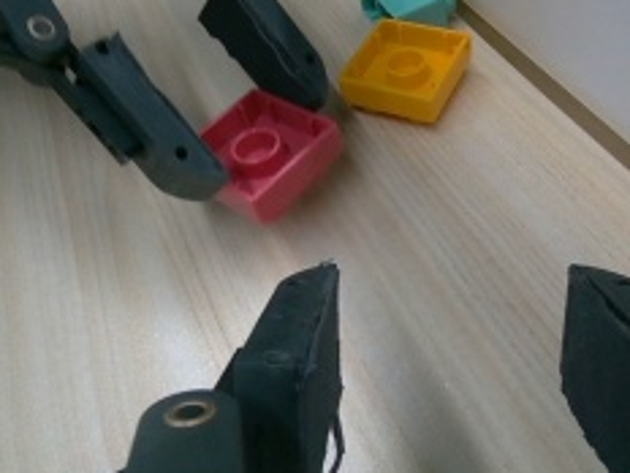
Please work out how wide the orange-yellow square brick is.
Answer: ~3.4 centimetres.
From where this photo was taken, how far away is the orange-yellow square brick?
Answer: ~18.2 centimetres.
